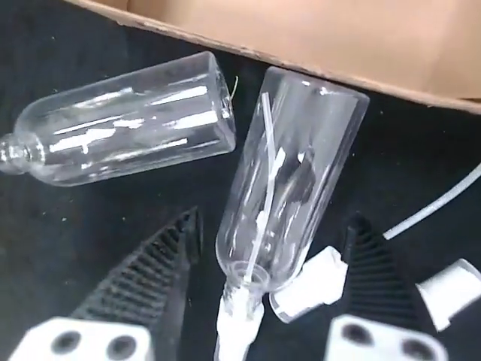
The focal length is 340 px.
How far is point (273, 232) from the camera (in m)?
0.142
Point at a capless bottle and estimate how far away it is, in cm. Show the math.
Position in the image: (128, 128)
Edges: (103, 80), (124, 175)
Size in pixels = √((124 − 103)² + (175 − 80)²) = 97 px
Physical size ≈ 4.1 cm
Distance = focal length × physical size ÷ size in pixels = 340 × 4.1 ÷ 97 = 14.4 cm
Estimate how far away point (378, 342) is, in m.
0.073
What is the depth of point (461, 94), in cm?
14.7
